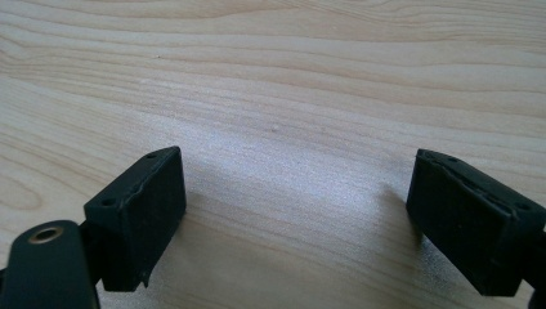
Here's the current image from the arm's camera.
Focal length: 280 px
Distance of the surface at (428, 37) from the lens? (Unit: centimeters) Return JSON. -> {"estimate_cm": 14.1}
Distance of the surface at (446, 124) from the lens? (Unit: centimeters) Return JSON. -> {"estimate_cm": 11.7}
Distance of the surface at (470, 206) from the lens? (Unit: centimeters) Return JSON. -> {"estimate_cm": 6.6}
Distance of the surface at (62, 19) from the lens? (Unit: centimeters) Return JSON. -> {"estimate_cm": 14.6}
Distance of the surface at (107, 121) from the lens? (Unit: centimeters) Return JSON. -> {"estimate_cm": 11.7}
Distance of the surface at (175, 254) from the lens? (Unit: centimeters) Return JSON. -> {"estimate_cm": 9.3}
